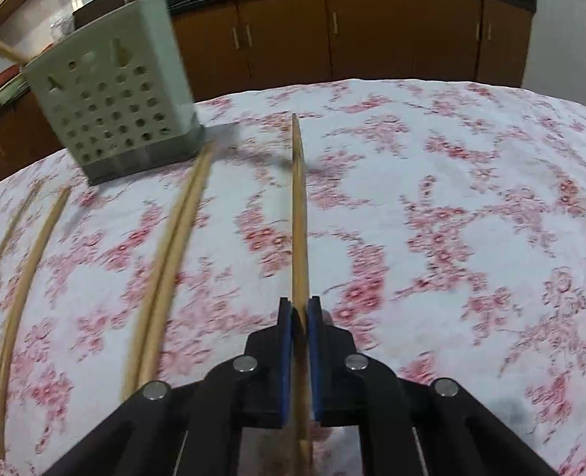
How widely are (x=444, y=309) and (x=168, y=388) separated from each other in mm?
120

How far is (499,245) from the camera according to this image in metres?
0.140

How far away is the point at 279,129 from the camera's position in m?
0.247

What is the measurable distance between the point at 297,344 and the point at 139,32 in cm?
21.7

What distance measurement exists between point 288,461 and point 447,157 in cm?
22.3

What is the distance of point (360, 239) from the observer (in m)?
0.158

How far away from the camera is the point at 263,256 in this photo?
15.9cm

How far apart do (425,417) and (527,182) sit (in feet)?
0.667

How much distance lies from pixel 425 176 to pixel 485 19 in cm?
153.4

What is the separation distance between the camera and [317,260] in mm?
153

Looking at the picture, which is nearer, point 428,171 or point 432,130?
point 428,171

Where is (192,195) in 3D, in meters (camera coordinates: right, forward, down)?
(-0.072, 0.199, -0.030)

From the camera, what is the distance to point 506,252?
136 mm

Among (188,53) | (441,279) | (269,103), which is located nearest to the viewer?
(441,279)

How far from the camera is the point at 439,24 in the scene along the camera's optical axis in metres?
0.982

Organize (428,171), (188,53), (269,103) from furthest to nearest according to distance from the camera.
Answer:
(188,53) → (269,103) → (428,171)

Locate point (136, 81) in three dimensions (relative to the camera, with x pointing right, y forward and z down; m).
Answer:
(-0.119, 0.174, -0.117)

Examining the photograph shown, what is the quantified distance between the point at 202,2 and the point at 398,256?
4.428 ft

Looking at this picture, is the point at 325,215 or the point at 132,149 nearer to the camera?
the point at 325,215

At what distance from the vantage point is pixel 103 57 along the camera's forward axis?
0.150 metres

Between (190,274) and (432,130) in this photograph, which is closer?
(190,274)

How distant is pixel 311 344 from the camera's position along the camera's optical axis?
0.092 m

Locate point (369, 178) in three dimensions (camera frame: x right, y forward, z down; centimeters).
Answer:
(5.2, 19.1, -4.0)
